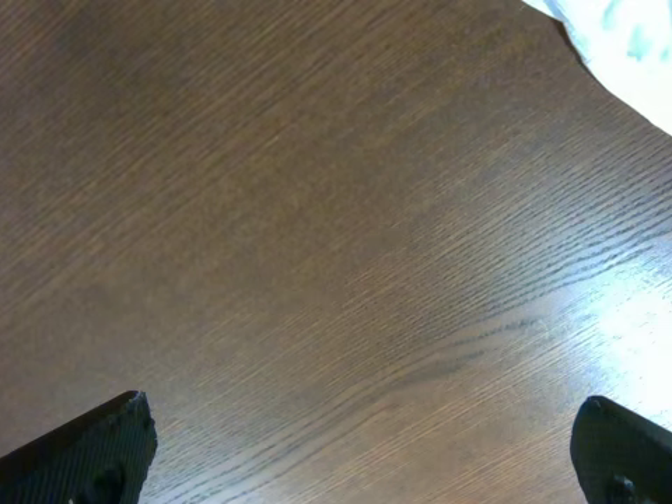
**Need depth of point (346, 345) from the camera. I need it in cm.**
Close to 27.1 cm.

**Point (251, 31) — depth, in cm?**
22.8 cm from the camera.

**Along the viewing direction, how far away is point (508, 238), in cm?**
About 24.8 cm.

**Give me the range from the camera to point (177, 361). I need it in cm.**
Roughly 28.0 cm from the viewpoint.

